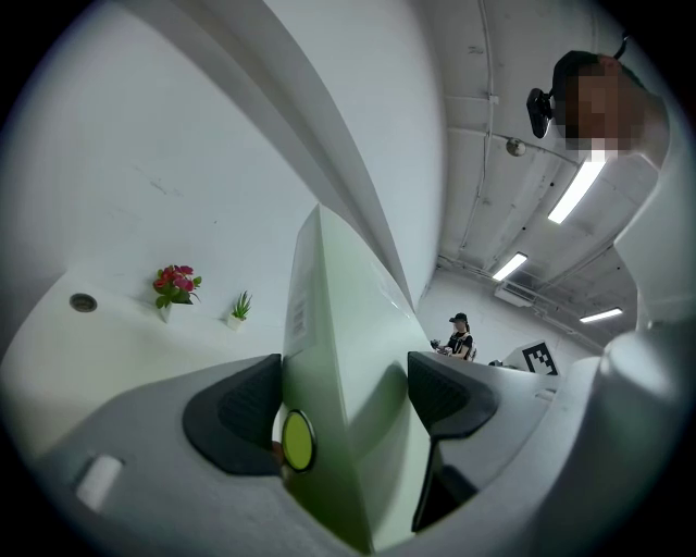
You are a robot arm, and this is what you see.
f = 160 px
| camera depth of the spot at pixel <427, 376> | 7.0 cm. |
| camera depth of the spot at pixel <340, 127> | 41.8 cm. |
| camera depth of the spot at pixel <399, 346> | 10.9 cm. |
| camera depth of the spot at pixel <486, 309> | 361.8 cm. |
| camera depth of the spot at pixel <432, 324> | 390.7 cm. |
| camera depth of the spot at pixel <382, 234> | 103.5 cm. |
